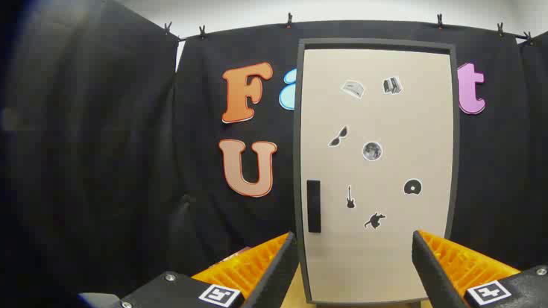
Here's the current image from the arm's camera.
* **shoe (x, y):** Not in frame
* **depth reading for pixel (308, 239):** 559 millimetres
* **depth reading for the black handle:** 523 millimetres
